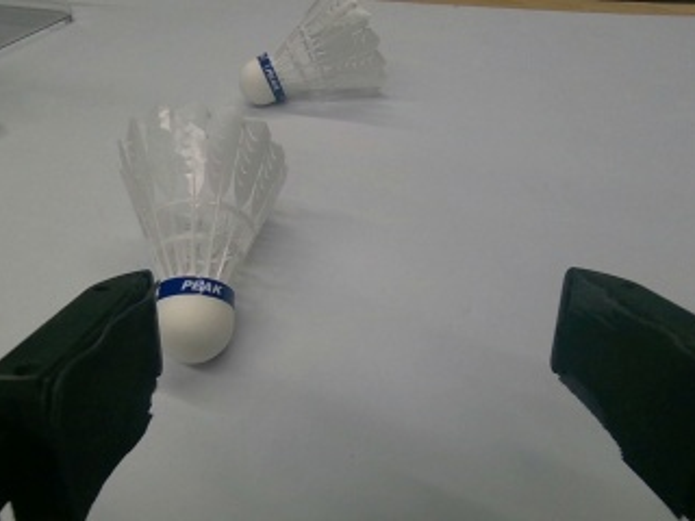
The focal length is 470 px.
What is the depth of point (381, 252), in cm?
18.7
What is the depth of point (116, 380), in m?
0.071
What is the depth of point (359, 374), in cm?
14.9
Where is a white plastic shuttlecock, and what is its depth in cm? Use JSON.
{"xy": [329, 59], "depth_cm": 25.5}
